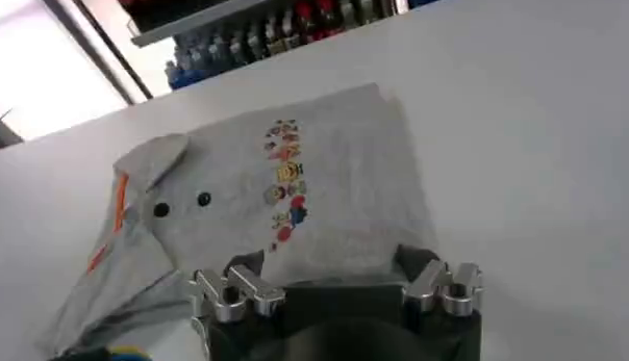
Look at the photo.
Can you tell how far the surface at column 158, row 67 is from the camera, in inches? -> 80.6
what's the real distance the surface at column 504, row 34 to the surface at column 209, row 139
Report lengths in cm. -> 33.6
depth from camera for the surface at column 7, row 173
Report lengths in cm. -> 57.5
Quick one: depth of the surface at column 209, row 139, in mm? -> 365
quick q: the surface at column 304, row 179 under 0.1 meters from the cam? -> No.
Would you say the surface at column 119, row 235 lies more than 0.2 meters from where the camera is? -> Yes.
